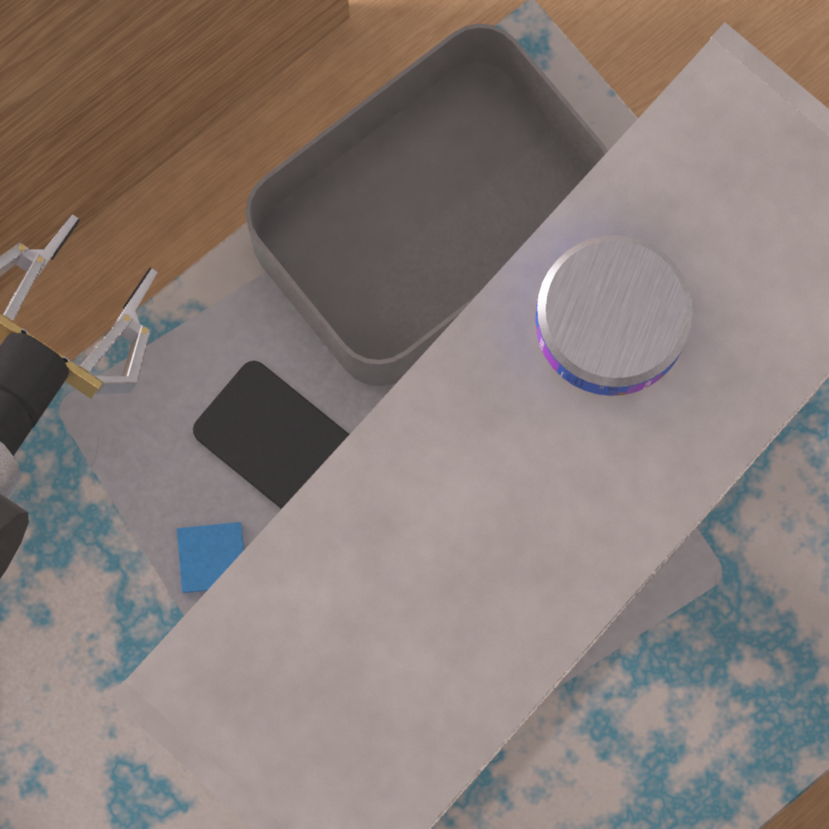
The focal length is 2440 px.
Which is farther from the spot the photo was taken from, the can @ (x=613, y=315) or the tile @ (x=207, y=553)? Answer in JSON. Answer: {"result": "tile"}
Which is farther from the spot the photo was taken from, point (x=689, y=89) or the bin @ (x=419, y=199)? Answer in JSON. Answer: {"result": "bin @ (x=419, y=199)"}
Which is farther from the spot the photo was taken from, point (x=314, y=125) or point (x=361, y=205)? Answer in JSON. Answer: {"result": "point (x=314, y=125)"}
